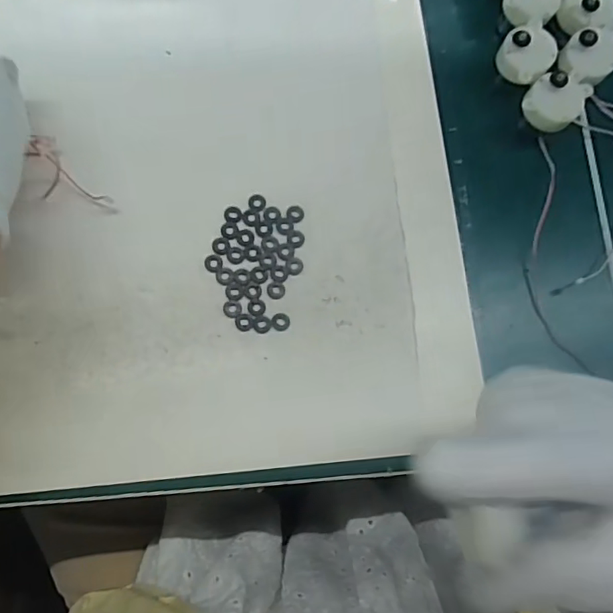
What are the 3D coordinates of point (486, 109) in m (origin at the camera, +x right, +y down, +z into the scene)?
(0.111, -0.123, 0.375)

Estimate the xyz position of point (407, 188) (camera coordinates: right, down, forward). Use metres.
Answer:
(0.059, -0.070, 0.349)

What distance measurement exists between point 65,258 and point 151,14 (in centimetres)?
16.9

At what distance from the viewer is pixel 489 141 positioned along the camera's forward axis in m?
0.371

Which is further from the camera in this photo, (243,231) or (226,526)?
(226,526)

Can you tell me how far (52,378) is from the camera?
0.270 metres

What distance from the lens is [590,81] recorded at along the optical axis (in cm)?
36.3

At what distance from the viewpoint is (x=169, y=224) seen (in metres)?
0.313

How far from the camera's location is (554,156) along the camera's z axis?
1.214 ft

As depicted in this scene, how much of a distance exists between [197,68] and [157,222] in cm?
10.6

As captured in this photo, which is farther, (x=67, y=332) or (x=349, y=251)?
(x=349, y=251)

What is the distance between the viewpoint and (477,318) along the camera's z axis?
1.099 ft

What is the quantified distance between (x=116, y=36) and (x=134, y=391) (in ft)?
0.729

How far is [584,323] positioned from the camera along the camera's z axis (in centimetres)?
34.2

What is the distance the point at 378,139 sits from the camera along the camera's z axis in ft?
1.169

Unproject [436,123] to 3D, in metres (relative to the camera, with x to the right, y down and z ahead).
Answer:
(0.078, -0.112, 0.365)

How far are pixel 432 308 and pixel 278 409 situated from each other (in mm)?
112

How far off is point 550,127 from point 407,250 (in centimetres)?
11.5

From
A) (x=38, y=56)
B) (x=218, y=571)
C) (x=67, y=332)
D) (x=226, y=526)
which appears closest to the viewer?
(x=67, y=332)

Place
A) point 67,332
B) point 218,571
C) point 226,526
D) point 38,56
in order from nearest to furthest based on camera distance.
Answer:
point 67,332 < point 38,56 < point 218,571 < point 226,526

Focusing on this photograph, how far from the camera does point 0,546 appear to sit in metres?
0.552

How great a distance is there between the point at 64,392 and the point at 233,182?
157 mm
